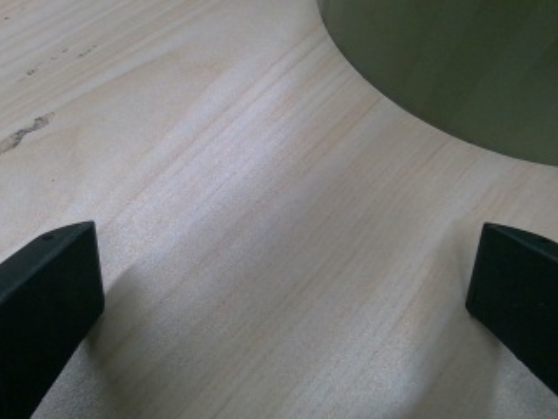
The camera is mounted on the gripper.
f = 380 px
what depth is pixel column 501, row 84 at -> 0.105 metres
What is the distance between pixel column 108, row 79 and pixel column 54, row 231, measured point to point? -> 0.073 metres
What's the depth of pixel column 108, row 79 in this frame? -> 0.127 metres
